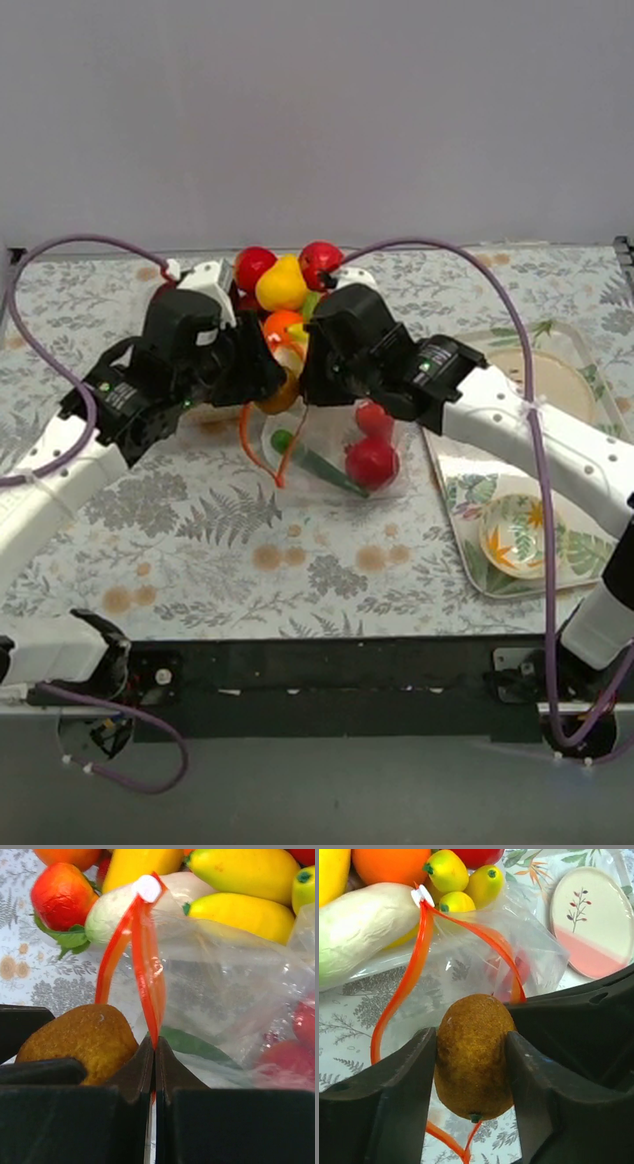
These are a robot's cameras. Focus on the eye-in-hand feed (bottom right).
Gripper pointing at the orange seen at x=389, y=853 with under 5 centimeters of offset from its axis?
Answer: No
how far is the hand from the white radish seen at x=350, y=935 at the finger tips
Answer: 12.9 centimeters
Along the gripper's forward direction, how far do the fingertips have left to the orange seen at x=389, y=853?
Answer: 17.0 centimeters
